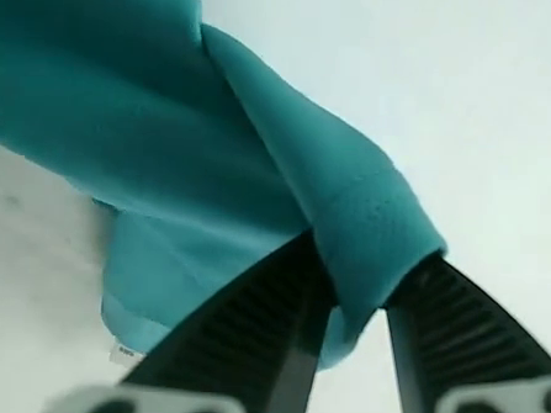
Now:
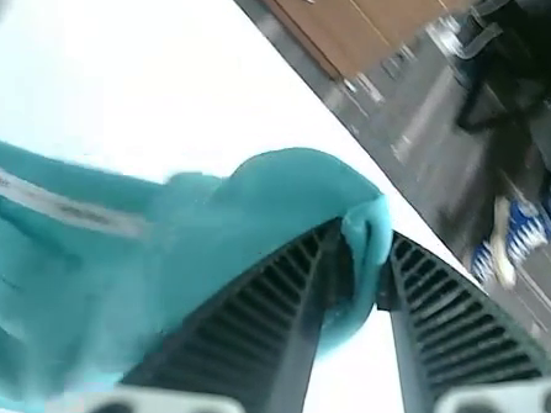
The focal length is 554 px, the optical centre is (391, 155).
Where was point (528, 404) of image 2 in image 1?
on the gripper
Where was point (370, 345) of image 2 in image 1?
[521, 210]
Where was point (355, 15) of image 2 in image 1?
out of view
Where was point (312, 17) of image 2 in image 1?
out of view
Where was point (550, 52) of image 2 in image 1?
out of view
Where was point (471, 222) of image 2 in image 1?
out of view
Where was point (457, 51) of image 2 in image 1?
out of view
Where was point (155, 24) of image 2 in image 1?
out of view
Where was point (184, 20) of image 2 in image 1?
out of view
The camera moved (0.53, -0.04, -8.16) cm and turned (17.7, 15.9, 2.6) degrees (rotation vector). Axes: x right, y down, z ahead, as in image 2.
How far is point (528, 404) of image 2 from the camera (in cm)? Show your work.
Match in image 1: it moves with the camera, so can't triangulate
Depth ≈ 7.5 cm
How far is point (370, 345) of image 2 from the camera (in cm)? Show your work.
Match in image 1: (521, 210)
Lens distortion: small
With the camera's turn undone = (521, 210) rotated by (-17.7, -15.9, -2.6) degrees = (374, 388)
Shift in y = 388 - 345 = 43 px
Pixels from centre = 388 - 155 = 233 px
Depth = (focal length · move down - pixels from centre · move ahead) / shift = (554 · (-0.04) - 233 · (-8.16)) / 43 = (-22.16 - (-1901.28)) / 43 = 1879.12 / 43 = 43.7 cm
